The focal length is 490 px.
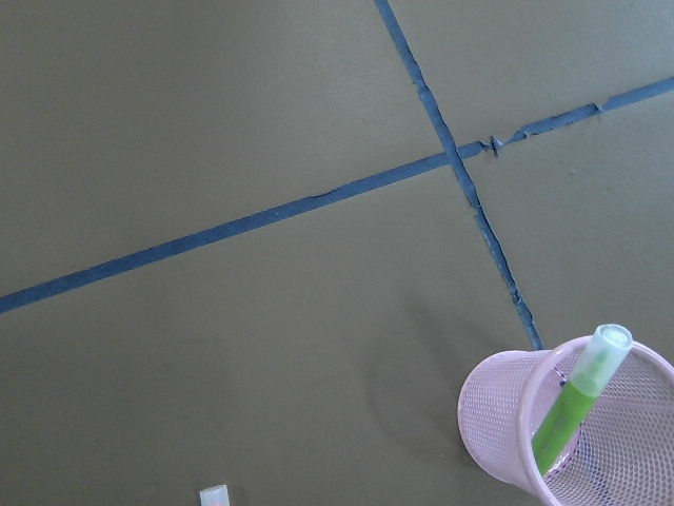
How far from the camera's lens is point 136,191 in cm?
33.1

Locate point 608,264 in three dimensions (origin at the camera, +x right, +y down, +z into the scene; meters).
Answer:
(0.194, 0.006, 0.351)

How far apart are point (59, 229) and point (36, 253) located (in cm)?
2.1

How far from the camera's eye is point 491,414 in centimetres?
26.5

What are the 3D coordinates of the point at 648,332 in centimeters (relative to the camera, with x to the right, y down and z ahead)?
(21.7, 5.4, 34.1)

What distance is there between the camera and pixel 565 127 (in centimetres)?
37.3

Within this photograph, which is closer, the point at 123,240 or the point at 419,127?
the point at 123,240

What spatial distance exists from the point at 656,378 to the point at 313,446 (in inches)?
7.61

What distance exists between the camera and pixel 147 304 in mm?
314

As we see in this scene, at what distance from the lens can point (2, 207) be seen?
32.0 centimetres

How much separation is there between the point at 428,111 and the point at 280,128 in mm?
110

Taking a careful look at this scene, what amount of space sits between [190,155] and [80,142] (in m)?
0.07

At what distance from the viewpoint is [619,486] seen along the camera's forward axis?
0.869ft

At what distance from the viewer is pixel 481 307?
0.33 meters

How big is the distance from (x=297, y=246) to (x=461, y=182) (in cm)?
12.8

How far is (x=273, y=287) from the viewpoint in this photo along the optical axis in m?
0.32

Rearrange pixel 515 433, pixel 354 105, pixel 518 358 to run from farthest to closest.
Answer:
1. pixel 354 105
2. pixel 518 358
3. pixel 515 433

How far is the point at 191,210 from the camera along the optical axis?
1.087 feet

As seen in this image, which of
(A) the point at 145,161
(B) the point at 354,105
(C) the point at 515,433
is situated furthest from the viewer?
(B) the point at 354,105

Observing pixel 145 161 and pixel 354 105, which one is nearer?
pixel 145 161

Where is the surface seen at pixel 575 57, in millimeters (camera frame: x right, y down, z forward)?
(189, -158, 389)

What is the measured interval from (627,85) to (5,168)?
46.3 cm

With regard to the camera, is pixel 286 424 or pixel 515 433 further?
pixel 286 424
